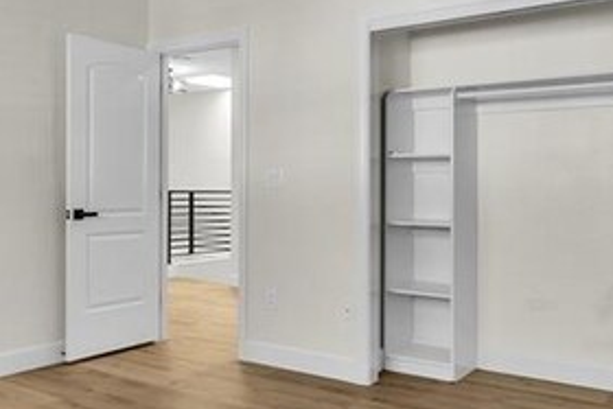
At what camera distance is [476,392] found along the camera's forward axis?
12.4ft

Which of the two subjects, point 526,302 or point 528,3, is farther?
point 526,302

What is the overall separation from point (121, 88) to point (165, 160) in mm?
681

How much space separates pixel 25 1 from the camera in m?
4.13

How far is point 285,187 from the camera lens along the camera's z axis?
4.32 metres

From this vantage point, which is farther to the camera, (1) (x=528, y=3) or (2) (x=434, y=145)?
(2) (x=434, y=145)

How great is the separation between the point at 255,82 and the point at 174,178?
7.59m

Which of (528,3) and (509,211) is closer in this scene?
(528,3)

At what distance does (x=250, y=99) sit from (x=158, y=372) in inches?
75.2

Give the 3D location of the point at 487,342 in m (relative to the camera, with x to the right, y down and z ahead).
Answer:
(1.15, 0.89, 4.24)

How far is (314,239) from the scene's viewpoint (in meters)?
4.18

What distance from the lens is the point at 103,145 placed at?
449 cm

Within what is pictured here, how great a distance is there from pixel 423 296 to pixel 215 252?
6482 mm

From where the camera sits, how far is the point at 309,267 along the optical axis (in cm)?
420

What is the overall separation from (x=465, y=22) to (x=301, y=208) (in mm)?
1546

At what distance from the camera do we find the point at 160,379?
3.98 metres

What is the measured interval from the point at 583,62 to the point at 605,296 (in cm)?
137

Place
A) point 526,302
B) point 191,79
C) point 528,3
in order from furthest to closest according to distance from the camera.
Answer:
point 191,79, point 526,302, point 528,3

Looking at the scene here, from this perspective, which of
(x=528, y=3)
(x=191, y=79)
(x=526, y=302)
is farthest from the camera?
(x=191, y=79)

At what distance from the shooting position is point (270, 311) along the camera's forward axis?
4.35 metres

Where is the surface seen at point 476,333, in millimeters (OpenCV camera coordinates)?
(1085, 835, 4258)

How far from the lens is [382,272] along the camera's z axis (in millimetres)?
4187

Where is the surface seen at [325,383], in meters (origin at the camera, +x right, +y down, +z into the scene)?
(0.10, 1.08, 3.94)
